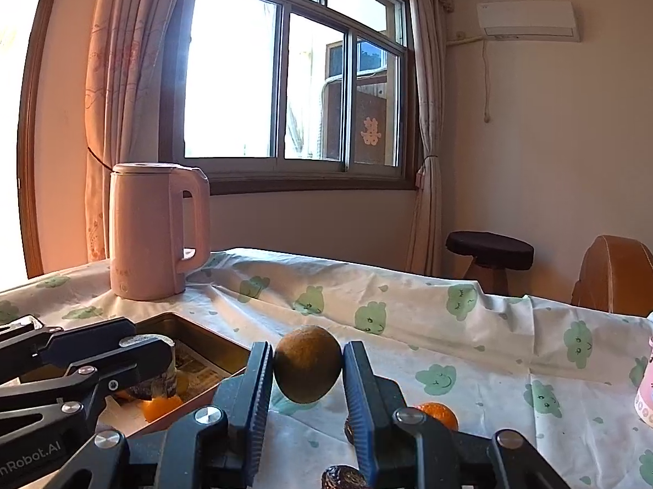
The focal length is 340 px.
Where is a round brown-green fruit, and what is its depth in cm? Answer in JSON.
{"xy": [308, 361], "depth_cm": 11.2}
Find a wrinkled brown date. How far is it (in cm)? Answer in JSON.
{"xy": [344, 488], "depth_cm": 17.5}
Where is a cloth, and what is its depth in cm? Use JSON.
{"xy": [552, 371], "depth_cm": 30.8}
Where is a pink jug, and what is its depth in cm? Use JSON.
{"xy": [152, 260], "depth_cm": 49.5}
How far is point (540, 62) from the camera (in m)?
1.65
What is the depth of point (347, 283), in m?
0.48
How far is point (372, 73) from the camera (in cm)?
199.4
